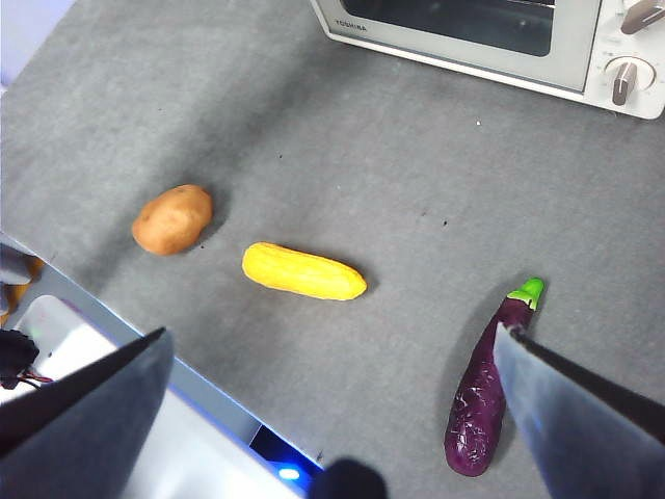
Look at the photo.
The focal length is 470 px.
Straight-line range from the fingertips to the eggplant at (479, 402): 0.286 m.
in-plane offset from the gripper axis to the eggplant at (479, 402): Right by 0.109 m, down by 0.176 m.
